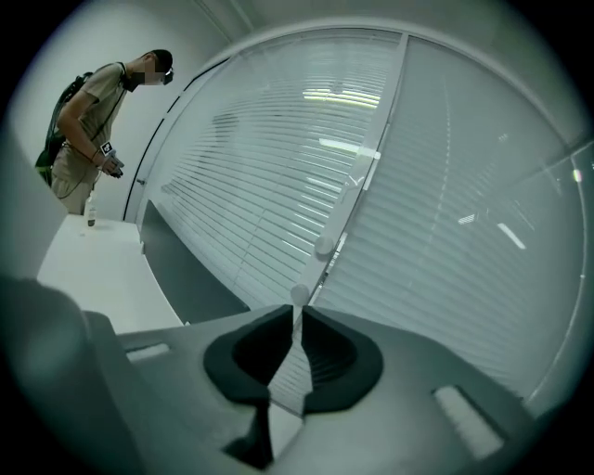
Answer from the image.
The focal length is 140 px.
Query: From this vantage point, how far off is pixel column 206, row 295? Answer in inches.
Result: 11.4 in.
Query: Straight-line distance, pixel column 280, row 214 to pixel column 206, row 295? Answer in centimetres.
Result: 26.7 cm.
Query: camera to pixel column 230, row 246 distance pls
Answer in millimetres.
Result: 349 mm.
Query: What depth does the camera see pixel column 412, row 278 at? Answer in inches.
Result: 7.9 in.
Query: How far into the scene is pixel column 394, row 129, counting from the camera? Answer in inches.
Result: 9.1 in.
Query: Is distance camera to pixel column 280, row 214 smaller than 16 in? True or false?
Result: True.
